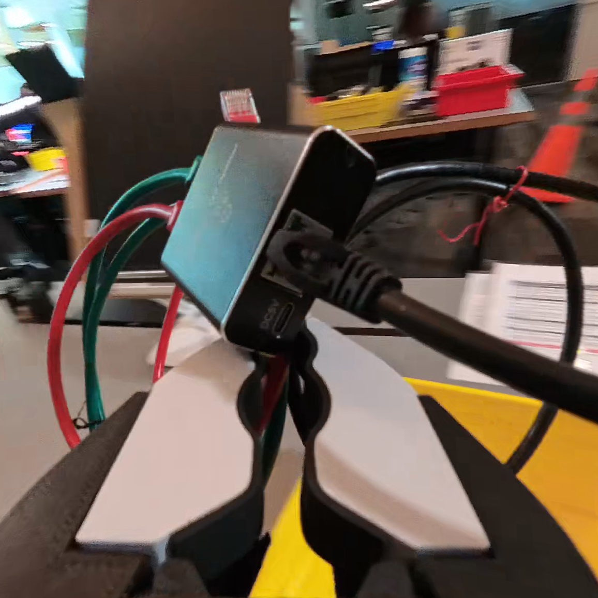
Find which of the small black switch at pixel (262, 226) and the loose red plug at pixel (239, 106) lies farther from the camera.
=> The loose red plug.
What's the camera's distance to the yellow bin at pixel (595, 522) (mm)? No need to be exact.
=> Roughly 322 millimeters.
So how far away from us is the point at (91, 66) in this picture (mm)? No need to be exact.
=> Roughly 551 millimeters.
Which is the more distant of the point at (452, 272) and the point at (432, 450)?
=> The point at (452, 272).
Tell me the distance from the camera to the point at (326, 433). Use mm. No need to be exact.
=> Roughly 83 millimeters.
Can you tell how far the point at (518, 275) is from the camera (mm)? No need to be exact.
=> Roughly 685 millimeters.
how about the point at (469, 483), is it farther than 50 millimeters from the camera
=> Yes.
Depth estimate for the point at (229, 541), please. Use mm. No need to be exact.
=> Roughly 66 millimeters.
